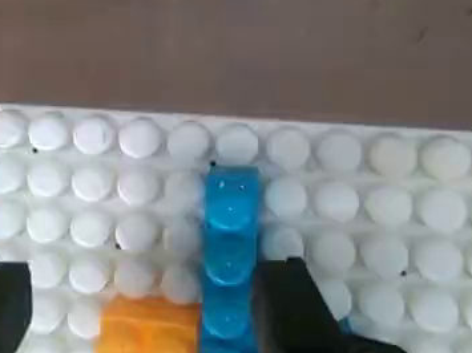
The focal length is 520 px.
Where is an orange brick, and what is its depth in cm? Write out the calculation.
Pixel: (148, 332)
Endpoints: (98, 331), (195, 345)
Apparent size = sqrt((195 - 98)^2 + (345 - 331)^2) = 98 px
Actual size ≈ 6.3 cm
Depth = focal length * actual size / apparent size = 520 * 6.3 / 98 = 33.4 cm
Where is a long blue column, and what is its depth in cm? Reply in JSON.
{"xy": [229, 247], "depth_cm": 29.7}
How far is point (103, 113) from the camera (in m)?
0.351
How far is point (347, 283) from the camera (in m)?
0.325
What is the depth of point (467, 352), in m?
0.315
